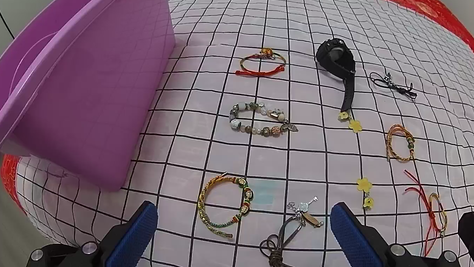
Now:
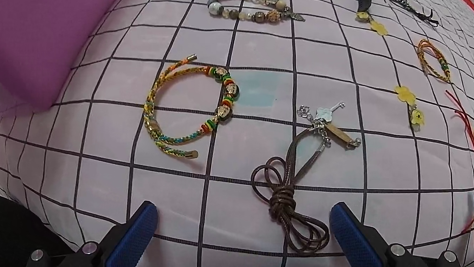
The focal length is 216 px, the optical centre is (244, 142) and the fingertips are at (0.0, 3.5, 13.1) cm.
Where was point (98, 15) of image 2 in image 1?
[144, 114]
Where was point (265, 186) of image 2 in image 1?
[267, 248]
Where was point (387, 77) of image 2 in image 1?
[352, 172]
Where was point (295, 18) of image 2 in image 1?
[291, 129]
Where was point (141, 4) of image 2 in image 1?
[178, 111]
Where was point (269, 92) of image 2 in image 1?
[271, 194]
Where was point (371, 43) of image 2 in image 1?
[345, 144]
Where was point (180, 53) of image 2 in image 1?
[215, 164]
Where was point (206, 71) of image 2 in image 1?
[233, 180]
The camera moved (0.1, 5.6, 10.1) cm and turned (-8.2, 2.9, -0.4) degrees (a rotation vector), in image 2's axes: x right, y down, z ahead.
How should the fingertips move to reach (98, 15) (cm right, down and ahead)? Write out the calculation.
Same point in image 1: (144, 114)
Lens distortion: too large to triangulate
Depth ≈ 15.8 cm
Right of the camera ≈ -15.3 cm
Down from the camera ≈ -13.4 cm
From the fingertips = (right, down, depth) - fingertips = (-15.3, -13.4, 15.8) - (0.0, 3.5, 13.1) = (-15.3, -16.9, 2.7) cm
Is that point where the fingertips would close? no
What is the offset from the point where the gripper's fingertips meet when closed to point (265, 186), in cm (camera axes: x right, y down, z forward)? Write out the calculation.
Same point in image 1: (267, 248)
Lens distortion: too large to triangulate
Depth ≈ 11.6 cm
Right of the camera = (x - centre x) × depth / focal length = (265 - 244) × 11.6 / 216 = 1.1 cm
Down from the camera = (y - centre y) × depth / focal length = (186 - 142) × 11.6 / 216 = 2.4 cm
From the fingertips = (right, down, depth) - fingertips = (1.1, 2.4, 11.6) - (0.0, 3.5, 13.1) = (1.1, -1.1, -1.5) cm
Is that point where the fingertips would close? maybe
